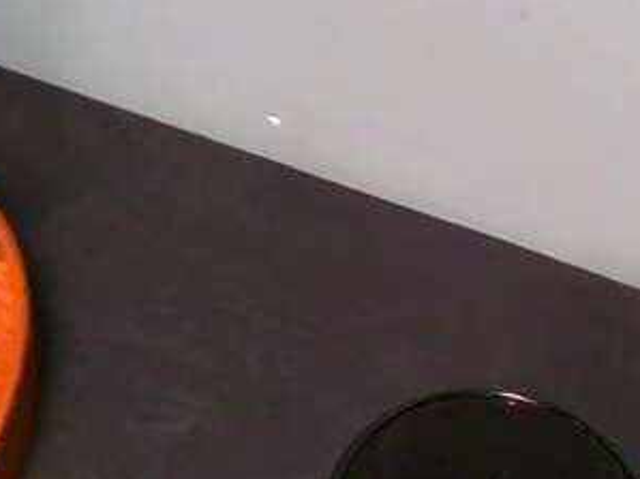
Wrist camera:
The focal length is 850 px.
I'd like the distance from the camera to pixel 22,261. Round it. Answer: It's about 33 cm away.
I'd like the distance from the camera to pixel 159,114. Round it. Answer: It's about 41 cm away.
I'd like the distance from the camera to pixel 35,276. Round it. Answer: It's about 32 cm away.
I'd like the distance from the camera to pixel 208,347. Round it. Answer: It's about 29 cm away.
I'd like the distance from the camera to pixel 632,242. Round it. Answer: It's about 32 cm away.
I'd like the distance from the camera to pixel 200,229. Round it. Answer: It's about 34 cm away.
